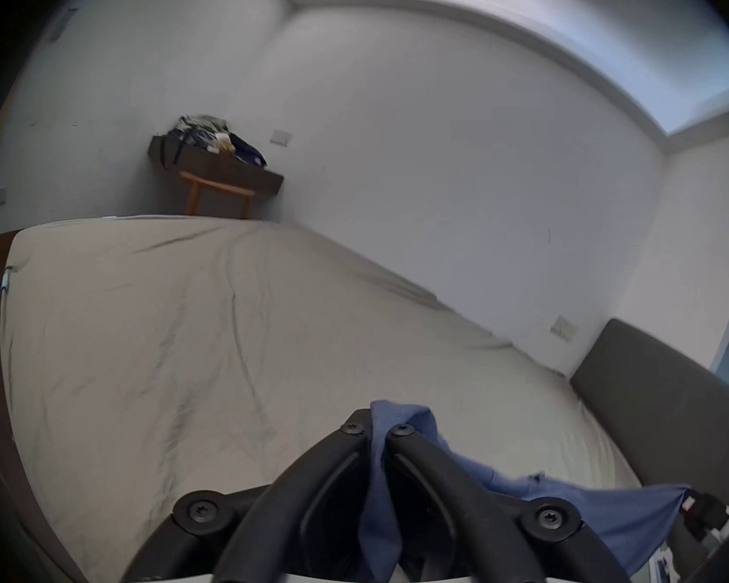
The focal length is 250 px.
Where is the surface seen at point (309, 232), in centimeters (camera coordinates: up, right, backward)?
(38.8, -36.0, -156.1)

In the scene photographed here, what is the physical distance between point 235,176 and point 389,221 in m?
0.921

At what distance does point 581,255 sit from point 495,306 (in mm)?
632

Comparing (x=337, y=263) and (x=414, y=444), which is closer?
(x=414, y=444)

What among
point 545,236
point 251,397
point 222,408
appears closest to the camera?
point 222,408

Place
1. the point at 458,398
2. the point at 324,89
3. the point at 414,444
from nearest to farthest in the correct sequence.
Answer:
the point at 414,444 → the point at 458,398 → the point at 324,89

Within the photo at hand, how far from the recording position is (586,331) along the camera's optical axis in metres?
1.085

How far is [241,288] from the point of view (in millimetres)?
544

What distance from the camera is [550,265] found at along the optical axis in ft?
3.711

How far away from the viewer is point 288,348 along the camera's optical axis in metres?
0.438

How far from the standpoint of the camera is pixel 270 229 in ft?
3.938

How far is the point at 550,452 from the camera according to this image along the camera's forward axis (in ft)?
1.461

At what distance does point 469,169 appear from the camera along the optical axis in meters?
1.207

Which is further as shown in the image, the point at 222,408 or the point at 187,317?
the point at 187,317

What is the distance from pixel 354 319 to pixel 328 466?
0.639 metres

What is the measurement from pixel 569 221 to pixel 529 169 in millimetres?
382

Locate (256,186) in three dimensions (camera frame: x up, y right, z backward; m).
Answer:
(0.641, -0.661, -1.335)

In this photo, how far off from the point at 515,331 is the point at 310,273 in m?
1.163

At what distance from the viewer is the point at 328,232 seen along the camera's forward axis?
4.983ft

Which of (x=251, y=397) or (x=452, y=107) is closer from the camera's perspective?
(x=251, y=397)

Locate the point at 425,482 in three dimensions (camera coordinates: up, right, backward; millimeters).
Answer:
(-56, 17, -57)

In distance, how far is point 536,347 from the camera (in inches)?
47.53

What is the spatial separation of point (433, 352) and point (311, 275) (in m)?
0.498
